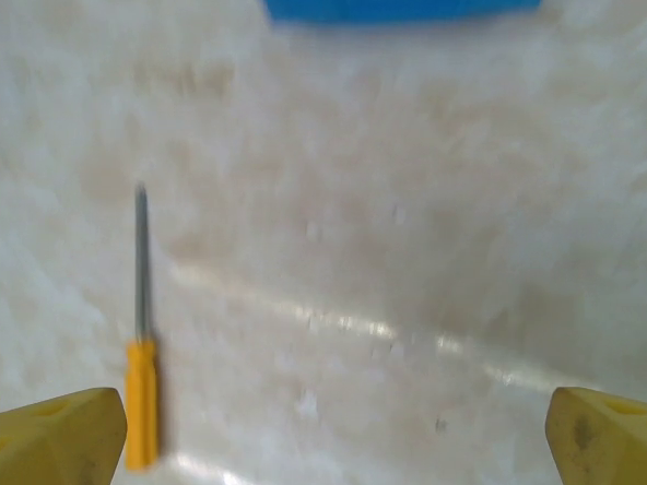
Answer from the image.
Which is more close to camera, the surface at (482,123) or the surface at (145,126)?
surface at (482,123)
Along the viewing direction, how far away is the screwdriver seen at (143,352) in millimeters? Just the number.
244
Depth of the surface at (334,2) from the viewer in millimeters? Just the number.
236
How distant is the screwdriver seen at (143,352) from the surface at (493,178) in millimeters? Just the number.
220
depth from camera for the surface at (586,156)
Use millimeters. Just the number.
232
How much distance separates the camera from the surface at (183,133) in millimeters? Just the number.
284
How long would a straight line from the surface at (543,203) to the surface at (586,156) be in millimeters? Just the number.
36
